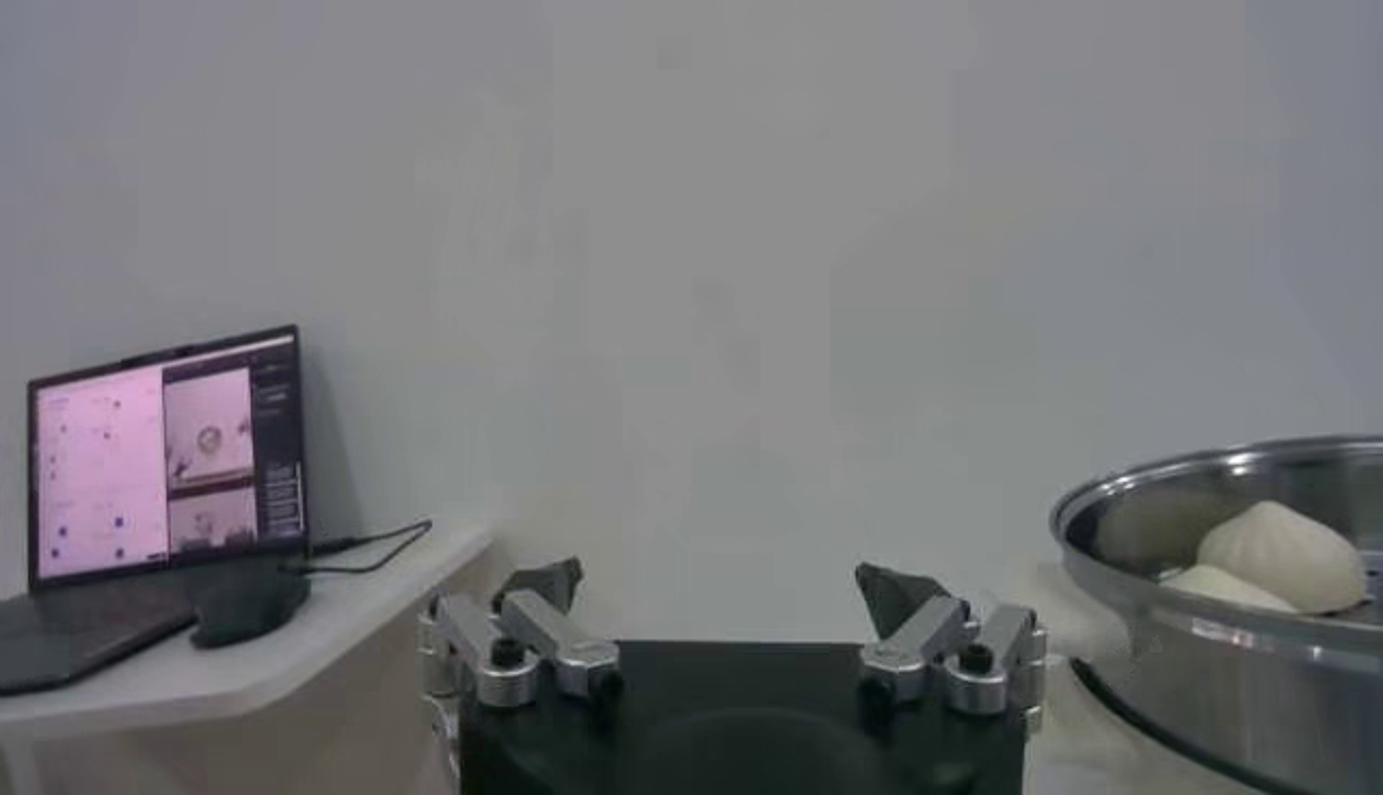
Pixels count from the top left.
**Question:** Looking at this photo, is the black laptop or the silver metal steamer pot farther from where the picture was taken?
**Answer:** The black laptop

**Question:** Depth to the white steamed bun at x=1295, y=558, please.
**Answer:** 396 mm

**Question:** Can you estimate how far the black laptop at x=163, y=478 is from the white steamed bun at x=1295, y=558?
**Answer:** 999 mm

